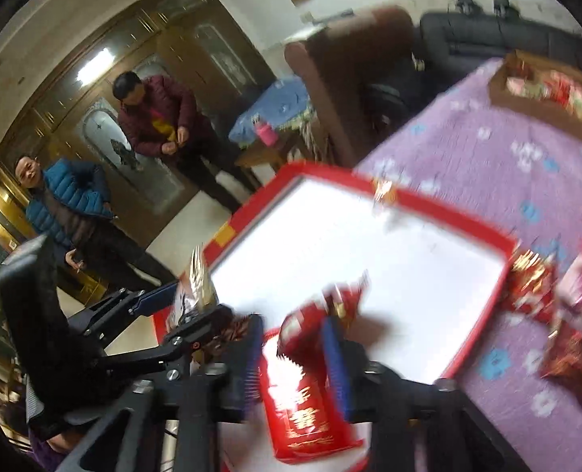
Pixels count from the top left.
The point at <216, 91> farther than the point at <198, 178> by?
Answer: Approximately 810 mm.
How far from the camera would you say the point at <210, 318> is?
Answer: Approximately 158 mm.
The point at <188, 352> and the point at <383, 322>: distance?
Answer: 134 mm or so.
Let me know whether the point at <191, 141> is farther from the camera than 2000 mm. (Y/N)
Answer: N
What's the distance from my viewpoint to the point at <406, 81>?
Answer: About 971 mm from the camera.
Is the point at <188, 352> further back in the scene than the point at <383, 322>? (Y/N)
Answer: N
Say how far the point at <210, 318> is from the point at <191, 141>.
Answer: Estimated: 1637 mm.
